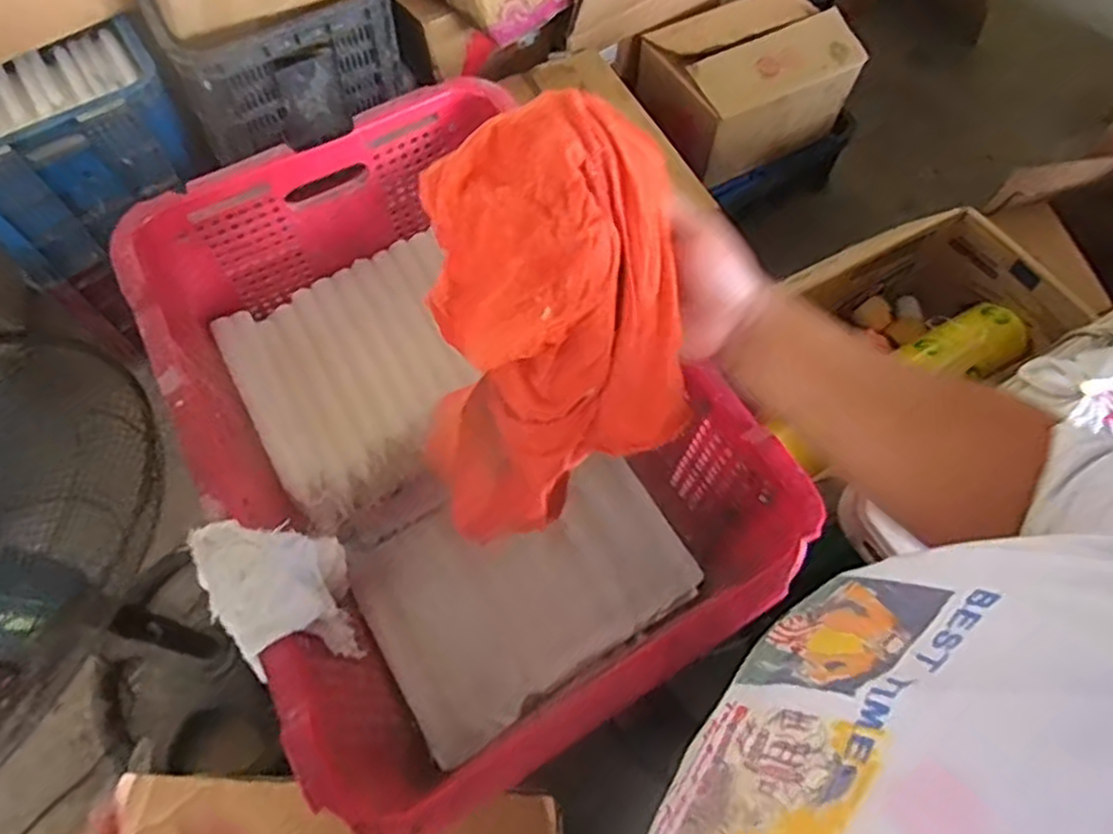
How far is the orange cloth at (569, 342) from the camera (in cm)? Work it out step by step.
Endpoints: (541, 93), (561, 510)
Real span ~ 24.7 cm
Apparent span = sqrt((561 - 541)**2 + (510 - 93)**2) = 417 px
Focal length ~ 720 px
Depth = focal length * real span / apparent span = 720 * 24.7 / 417 = 42.6 cm
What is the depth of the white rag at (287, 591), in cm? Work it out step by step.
Endpoints: (222, 520), (266, 683)
Real span ~ 11.6 cm
Apparent span = sqrt((266 - 222)**2 + (683 - 520)**2) = 169 px
Depth = focal length * real span / apparent span = 720 * 11.6 / 169 = 49.4 cm
